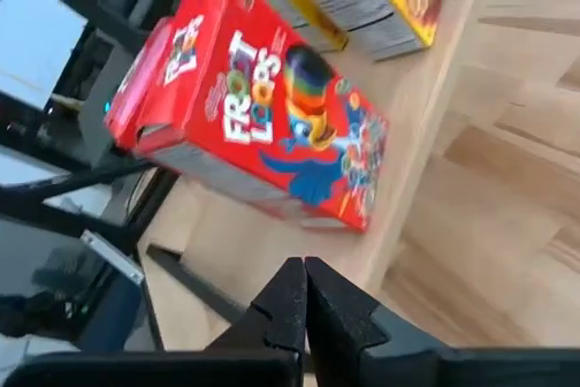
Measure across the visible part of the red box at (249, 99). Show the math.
True size ≈ 13.9 cm
Opposite edges: (139, 50), (381, 159)
Apparent size = √((381 − 139)² + (159 − 50)²) = 265 px
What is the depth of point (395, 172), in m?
0.207
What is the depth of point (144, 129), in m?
0.151
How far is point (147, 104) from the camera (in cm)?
15.1
